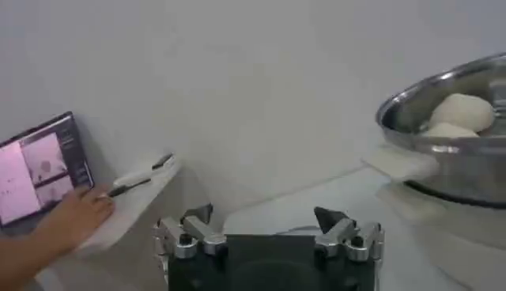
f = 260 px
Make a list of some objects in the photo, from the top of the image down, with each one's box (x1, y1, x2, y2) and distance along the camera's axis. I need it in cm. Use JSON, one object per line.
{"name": "metal bowl", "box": [376, 53, 506, 209], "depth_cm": 24.0}
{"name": "white dough ball", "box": [429, 93, 495, 132], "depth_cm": 35.4}
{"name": "laptop", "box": [0, 111, 94, 236], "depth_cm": 77.5}
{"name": "white dough ball", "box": [421, 123, 478, 138], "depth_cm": 31.0}

